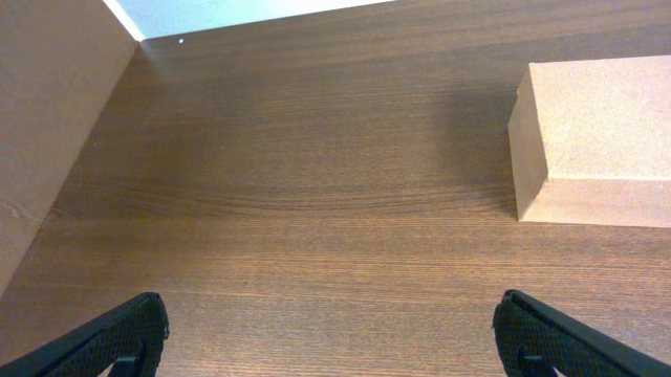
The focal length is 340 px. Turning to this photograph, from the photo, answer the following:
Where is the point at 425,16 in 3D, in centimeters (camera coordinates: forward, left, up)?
(56.2, -14.8, 28.8)

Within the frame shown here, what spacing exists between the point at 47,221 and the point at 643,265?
750 millimetres

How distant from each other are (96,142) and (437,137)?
553 mm

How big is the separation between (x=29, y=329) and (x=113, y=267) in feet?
0.386

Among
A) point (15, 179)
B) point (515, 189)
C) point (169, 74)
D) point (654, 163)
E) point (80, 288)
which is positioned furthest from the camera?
point (169, 74)

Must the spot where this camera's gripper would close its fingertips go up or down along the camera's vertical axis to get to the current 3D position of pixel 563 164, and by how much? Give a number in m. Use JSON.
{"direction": "up", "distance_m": 0.054}

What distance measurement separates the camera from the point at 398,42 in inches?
21.38

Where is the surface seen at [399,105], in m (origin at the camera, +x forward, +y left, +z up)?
(0.478, -0.089, 0.118)

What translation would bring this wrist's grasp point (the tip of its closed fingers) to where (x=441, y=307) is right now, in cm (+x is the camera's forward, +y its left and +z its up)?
(24.2, -10.6, -8.3)

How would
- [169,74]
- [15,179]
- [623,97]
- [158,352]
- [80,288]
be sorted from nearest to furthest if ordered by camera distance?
1. [158,352]
2. [623,97]
3. [80,288]
4. [15,179]
5. [169,74]

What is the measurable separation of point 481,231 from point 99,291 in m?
0.469

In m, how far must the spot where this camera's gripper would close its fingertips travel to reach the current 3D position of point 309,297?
0.287

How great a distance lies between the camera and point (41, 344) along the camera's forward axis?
0.406m

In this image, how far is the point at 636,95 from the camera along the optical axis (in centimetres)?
29.7

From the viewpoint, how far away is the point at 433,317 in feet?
1.096

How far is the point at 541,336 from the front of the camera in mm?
75

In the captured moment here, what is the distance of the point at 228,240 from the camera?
0.426 meters

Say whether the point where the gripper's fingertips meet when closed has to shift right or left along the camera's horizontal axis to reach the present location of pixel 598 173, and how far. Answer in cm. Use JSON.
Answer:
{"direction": "right", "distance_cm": 21.2}

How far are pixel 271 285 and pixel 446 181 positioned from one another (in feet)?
0.776

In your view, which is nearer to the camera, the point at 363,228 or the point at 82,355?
the point at 82,355

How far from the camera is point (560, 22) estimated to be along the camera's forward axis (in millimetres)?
494

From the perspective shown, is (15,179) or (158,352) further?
(15,179)

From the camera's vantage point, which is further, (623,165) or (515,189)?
(515,189)

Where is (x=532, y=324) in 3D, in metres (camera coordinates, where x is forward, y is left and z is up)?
(0.079, -0.046, -0.031)

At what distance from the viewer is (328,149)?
0.465 meters

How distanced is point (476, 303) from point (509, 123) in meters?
0.224

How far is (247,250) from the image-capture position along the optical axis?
0.412 m
